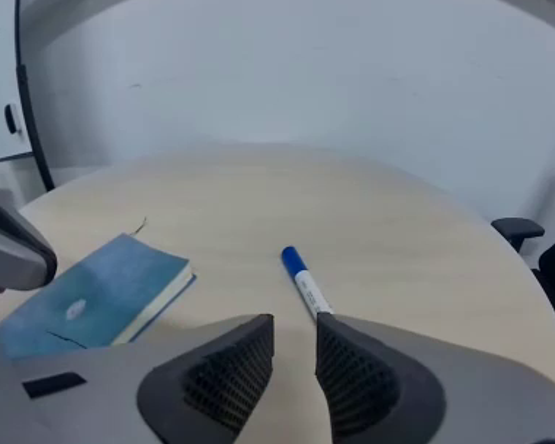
* **sensor-to-pen distance:** 8.0 in
* **distance camera to the point at (202, 47):** 23.3 in
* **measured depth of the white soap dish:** not in the image
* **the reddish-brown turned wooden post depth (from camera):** not visible
